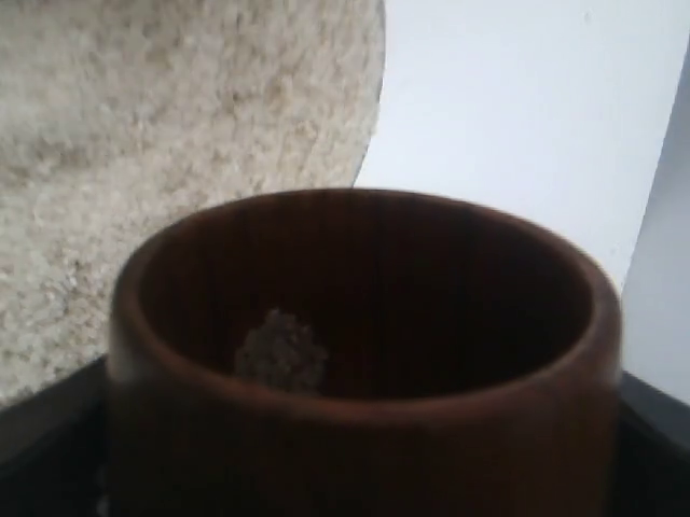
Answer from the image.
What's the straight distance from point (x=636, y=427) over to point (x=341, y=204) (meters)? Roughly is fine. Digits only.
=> 0.07
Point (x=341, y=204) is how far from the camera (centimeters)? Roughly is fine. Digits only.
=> 12
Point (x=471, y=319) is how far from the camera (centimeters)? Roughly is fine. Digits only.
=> 11
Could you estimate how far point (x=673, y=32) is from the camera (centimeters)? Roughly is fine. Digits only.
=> 31
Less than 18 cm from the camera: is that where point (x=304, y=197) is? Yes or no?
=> Yes
